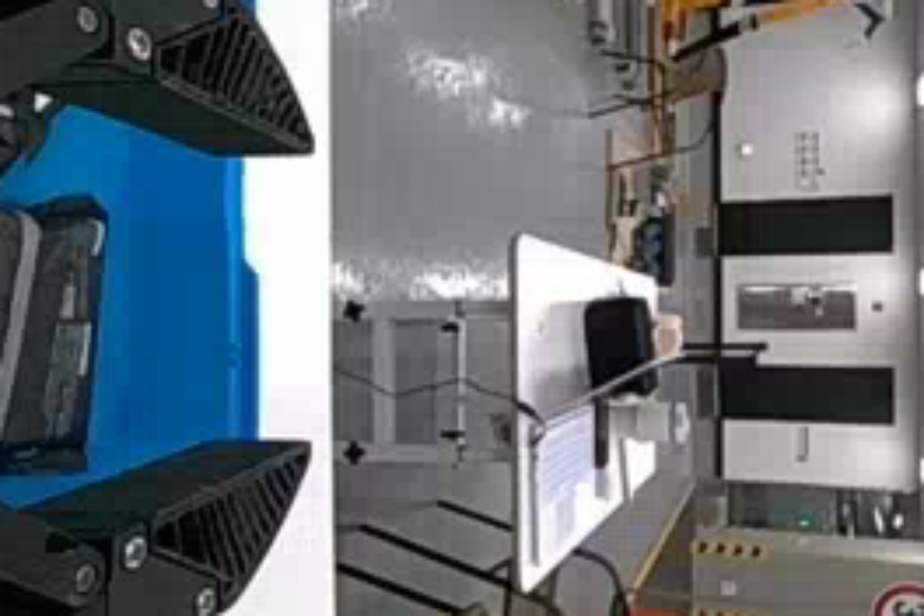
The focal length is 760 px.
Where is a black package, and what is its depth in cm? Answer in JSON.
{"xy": [19, 271], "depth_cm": 30.1}
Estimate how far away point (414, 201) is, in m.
2.443
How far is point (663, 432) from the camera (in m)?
1.704
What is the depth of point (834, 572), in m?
7.319
